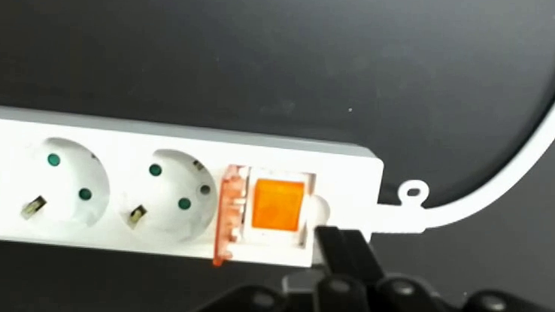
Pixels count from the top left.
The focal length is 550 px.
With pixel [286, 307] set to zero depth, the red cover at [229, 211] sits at 9.4 cm.
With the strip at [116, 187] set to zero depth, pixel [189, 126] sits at 3.3 cm.
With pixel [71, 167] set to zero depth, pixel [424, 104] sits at 3.8 cm.
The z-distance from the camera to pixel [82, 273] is 25.7 cm.
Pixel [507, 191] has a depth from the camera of 27.6 cm.
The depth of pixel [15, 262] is 25.2 cm.
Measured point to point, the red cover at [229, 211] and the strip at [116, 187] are 4.6 cm apart.
